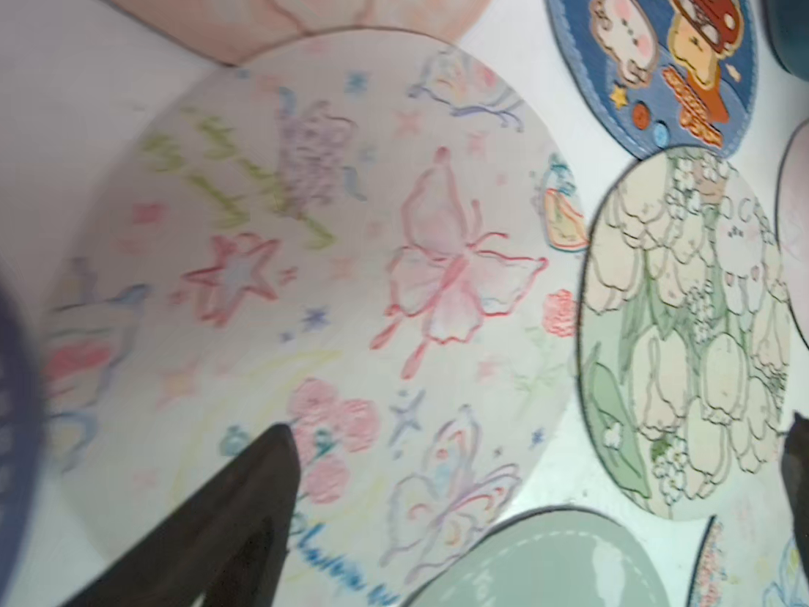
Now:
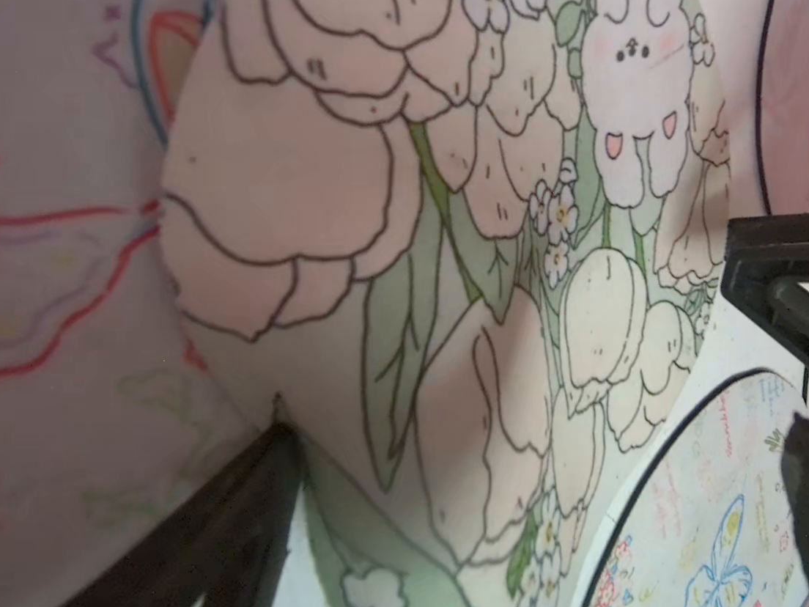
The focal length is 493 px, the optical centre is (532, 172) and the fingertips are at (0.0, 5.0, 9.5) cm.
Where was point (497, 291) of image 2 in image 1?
[664, 325]
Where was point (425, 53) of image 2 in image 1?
[652, 225]
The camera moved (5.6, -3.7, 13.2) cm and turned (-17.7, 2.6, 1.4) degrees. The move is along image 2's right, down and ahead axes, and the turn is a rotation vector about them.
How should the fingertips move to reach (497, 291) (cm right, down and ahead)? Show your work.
In image 1: (664, 325)
Lens distortion: small, but non-square pixels can throw off triangulation
Estimated depth ≈ 11.8 cm
Right of the camera ≈ -0.8 cm
Down from the camera ≈ 2.7 cm
Offset = (right, down, depth) - fingertips = (-0.8, 2.7, 11.8) - (0.0, 5.0, 9.5) = (-0.8, -2.3, 2.3) cm
Between the fingers? no
